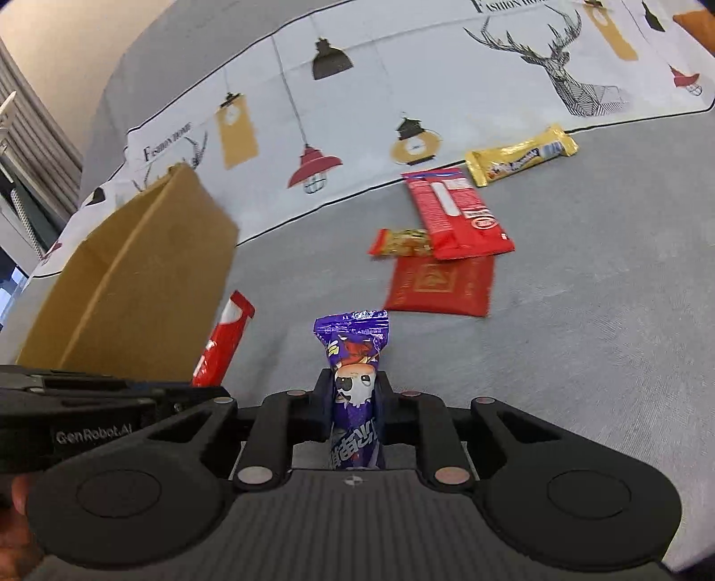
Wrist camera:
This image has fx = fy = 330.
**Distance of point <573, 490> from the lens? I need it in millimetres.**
~45 mm

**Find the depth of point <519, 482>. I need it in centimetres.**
~5.1 cm

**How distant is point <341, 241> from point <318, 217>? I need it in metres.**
~0.066 m

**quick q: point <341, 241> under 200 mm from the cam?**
No

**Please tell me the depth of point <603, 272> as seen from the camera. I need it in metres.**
~0.188 m

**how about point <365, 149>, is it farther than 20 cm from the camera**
Yes

